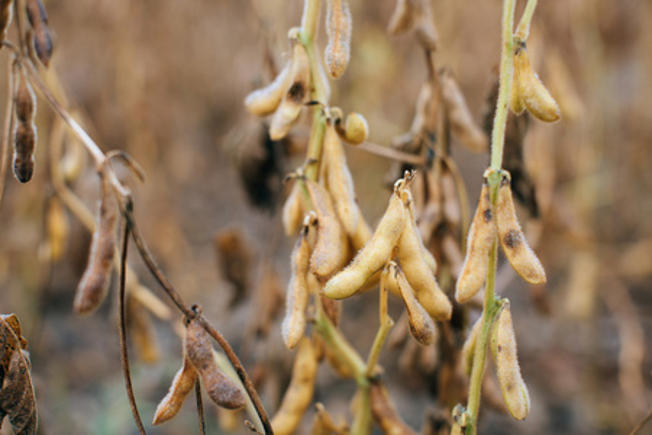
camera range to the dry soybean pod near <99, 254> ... 351mm
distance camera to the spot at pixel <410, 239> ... 334mm
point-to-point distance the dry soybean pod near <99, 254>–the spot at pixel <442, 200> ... 160mm
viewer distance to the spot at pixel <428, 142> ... 441mm
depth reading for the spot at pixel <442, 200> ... 443mm
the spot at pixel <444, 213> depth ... 440mm
